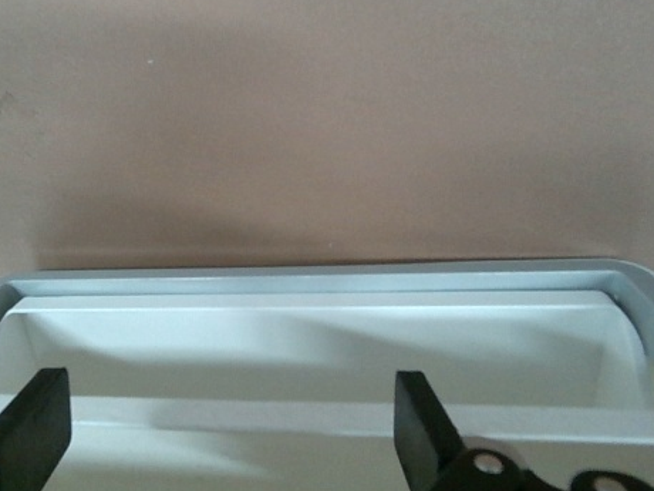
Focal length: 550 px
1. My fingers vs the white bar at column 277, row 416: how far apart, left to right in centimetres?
right by 1.3 cm
